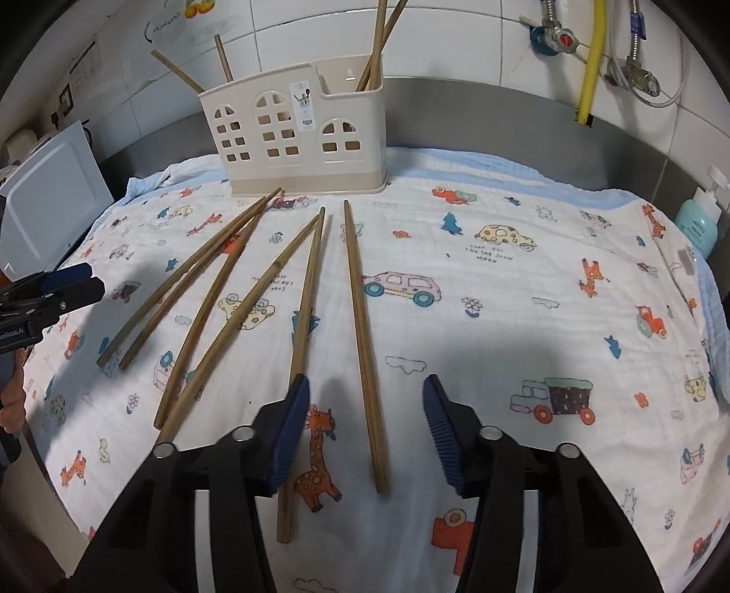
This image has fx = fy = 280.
[INFO] closer to camera (the cartoon-print cloth seen at (525, 292) vs the cream utensil caddy seen at (297, 132)): The cartoon-print cloth.
[INFO] point (271, 350) distance from viewpoint: 15.9 centimeters.
[INFO] range the cartoon-print cloth seen at (525, 292) to the cream utensil caddy seen at (297, 132): 24.1 centimeters.
[INFO] line length point (152, 195) to point (516, 395): 59.3 centimeters.
